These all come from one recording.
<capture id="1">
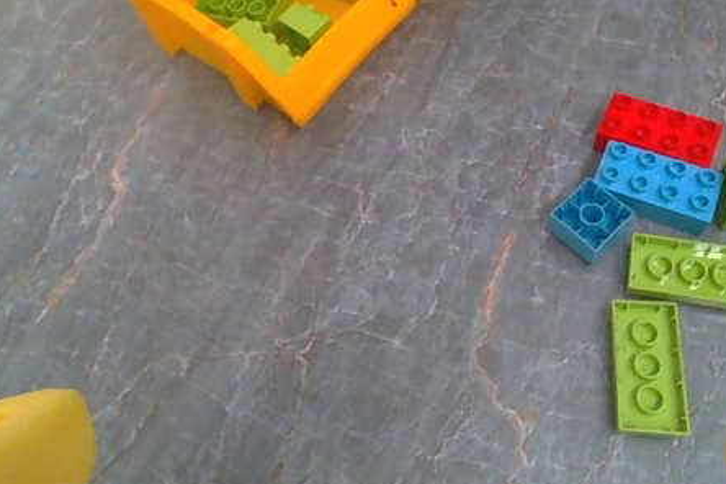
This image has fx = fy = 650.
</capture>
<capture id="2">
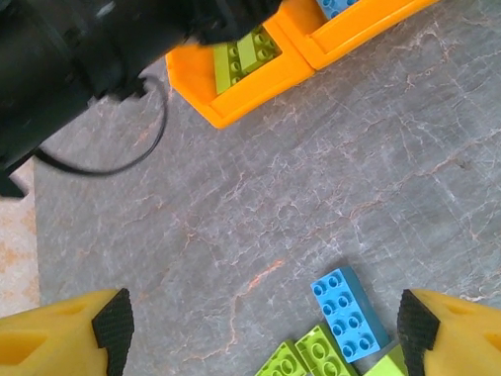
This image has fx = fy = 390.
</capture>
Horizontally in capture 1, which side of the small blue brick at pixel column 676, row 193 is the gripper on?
left
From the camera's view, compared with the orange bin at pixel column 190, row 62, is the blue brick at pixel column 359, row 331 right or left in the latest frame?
right
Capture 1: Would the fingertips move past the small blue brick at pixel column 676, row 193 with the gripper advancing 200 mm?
no
